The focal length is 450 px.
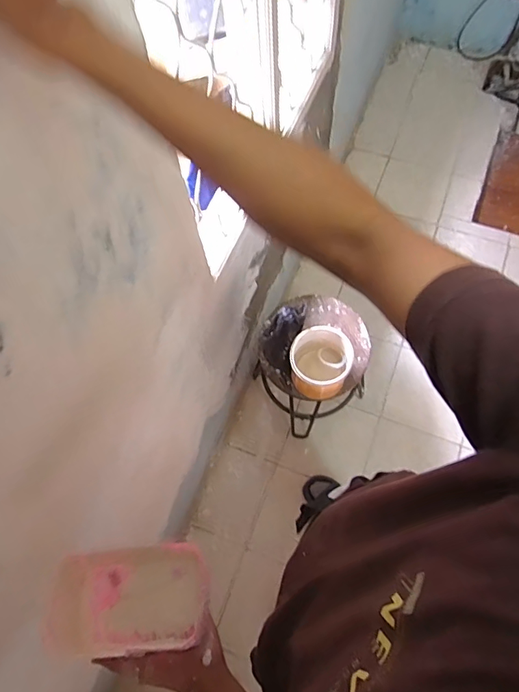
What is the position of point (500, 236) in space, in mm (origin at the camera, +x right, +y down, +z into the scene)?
(1027, -466, 1931)

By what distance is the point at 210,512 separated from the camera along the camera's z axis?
1557 mm

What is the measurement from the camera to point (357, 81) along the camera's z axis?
1.974m

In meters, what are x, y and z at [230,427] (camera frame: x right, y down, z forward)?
(-0.108, 0.303, 1.677)

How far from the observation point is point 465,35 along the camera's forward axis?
2.277 meters

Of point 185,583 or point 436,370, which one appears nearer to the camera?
point 436,370

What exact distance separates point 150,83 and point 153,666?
1.939 ft

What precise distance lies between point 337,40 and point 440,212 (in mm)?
849

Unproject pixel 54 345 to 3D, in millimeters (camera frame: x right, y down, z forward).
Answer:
(-261, 0, 577)

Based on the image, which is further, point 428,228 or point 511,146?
point 511,146

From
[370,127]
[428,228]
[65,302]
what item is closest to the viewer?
[65,302]

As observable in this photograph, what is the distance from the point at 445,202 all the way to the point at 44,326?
1840 millimetres

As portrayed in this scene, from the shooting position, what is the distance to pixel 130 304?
2.369 ft

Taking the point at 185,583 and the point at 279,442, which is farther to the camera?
the point at 279,442

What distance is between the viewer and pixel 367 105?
6.857 ft

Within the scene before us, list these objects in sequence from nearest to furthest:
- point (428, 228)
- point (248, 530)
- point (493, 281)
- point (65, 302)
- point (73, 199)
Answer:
point (493, 281), point (73, 199), point (65, 302), point (248, 530), point (428, 228)

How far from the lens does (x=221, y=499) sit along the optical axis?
1.580m

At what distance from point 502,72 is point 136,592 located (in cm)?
274.3

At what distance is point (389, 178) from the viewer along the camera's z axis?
2.039m

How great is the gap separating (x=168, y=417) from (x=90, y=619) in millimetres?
532

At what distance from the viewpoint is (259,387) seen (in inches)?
67.84

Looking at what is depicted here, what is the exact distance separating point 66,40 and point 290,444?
152.1cm

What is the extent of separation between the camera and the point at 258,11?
855mm
